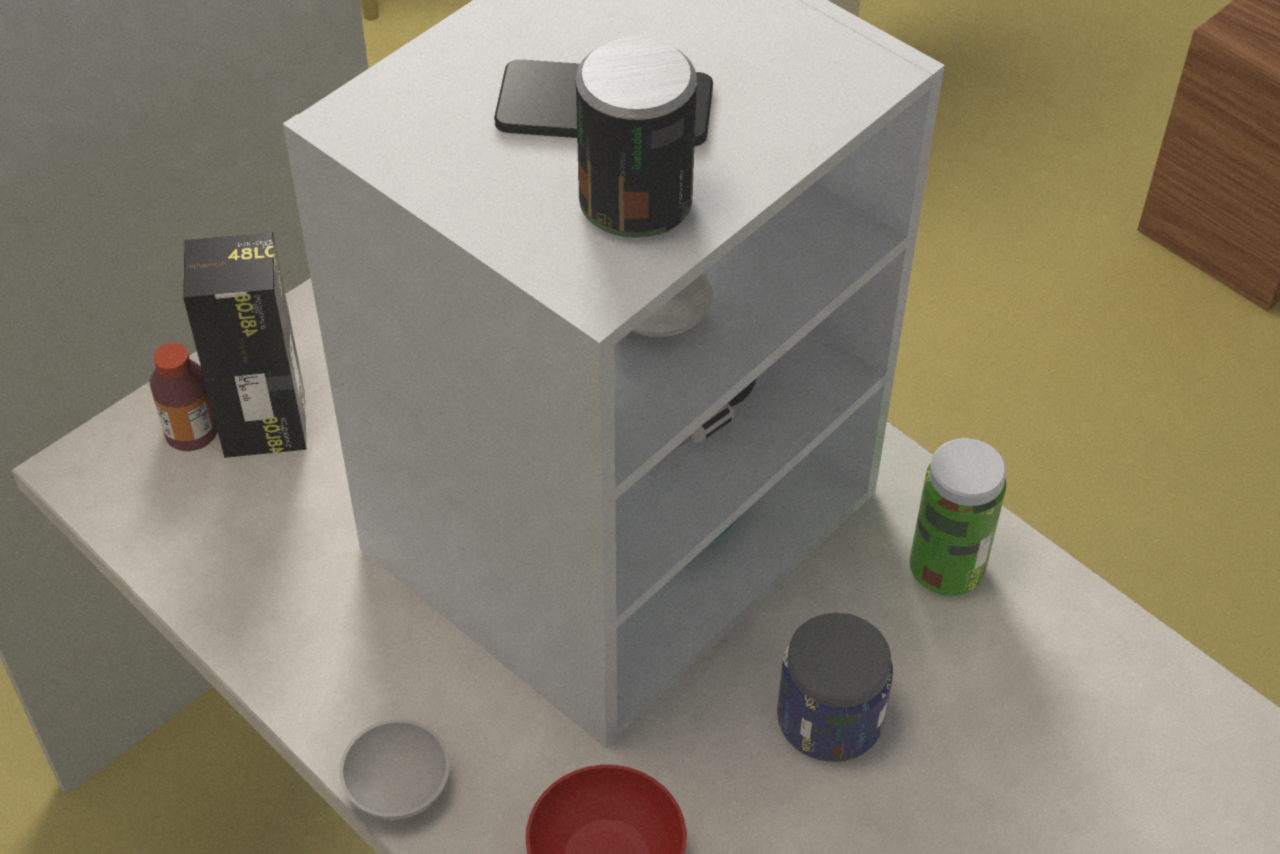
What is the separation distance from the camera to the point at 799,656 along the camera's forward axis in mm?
1522

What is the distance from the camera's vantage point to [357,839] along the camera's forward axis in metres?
2.544

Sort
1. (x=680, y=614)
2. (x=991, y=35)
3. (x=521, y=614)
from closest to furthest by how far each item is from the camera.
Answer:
(x=521, y=614), (x=680, y=614), (x=991, y=35)

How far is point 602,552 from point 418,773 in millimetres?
307

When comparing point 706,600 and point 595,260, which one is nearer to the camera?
point 595,260

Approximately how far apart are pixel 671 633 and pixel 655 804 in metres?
0.166

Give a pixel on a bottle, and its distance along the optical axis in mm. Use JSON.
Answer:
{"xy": [181, 399], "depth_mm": 1717}

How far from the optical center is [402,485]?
5.092 feet

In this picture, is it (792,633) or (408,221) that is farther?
(792,633)

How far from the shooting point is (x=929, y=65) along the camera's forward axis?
1.365 metres

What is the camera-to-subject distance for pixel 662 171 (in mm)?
1211

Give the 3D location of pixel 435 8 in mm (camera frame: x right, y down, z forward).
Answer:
(-378, -773, 3614)

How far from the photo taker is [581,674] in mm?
1525

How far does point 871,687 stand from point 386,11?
7.884 ft

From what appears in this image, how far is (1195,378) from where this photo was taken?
120.17 inches

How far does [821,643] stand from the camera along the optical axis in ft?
5.019

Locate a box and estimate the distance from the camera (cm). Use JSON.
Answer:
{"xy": [245, 343], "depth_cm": 165.4}

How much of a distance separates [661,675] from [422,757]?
0.205 m

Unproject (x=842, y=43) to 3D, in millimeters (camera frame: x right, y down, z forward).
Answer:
(143, -270, 1380)
